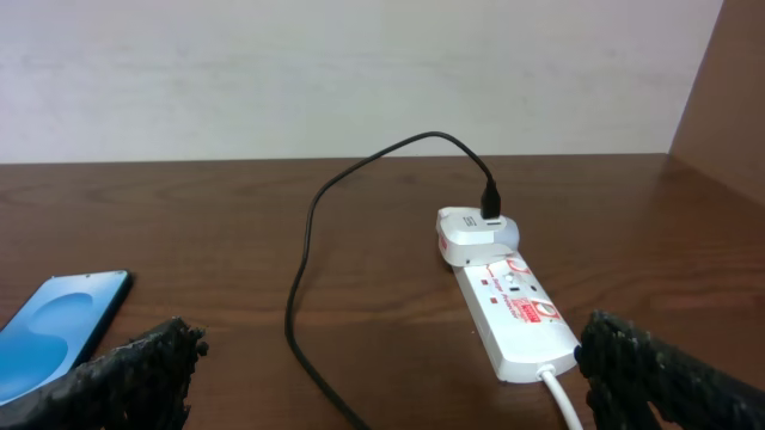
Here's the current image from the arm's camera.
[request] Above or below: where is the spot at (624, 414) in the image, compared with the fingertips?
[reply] In the image, the spot at (624, 414) is below the fingertips.
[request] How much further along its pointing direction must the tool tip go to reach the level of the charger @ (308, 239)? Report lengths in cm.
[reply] Looks like 29.3 centimeters.
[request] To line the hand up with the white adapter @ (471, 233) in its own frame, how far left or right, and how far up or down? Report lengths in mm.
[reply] Shift 80 millimeters right and 87 millimeters down.
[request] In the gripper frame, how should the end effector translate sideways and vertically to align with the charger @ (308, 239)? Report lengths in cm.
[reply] It's 7.7 centimeters left and 12.5 centimeters down in the gripper's frame.
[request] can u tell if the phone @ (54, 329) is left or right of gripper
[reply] Left, as far as I can tell.
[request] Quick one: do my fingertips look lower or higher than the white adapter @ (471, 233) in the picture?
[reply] In the picture, the fingertips appear lower than the white adapter @ (471, 233).
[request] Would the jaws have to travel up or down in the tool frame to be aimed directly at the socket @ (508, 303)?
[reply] In the end effector's frame, pointing straight at the socket @ (508, 303) requires the gripper to move down.
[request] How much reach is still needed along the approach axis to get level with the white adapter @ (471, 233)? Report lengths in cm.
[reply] Approx. 23.3 centimeters.
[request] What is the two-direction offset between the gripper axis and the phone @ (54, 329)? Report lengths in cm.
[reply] To line the gripper up with the phone @ (54, 329) in its own frame, it should move 25.3 centimeters left and 13.4 centimeters down.
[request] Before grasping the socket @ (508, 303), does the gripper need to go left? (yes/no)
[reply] No.
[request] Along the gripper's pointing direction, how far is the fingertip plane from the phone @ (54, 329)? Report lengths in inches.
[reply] 6.3 inches.
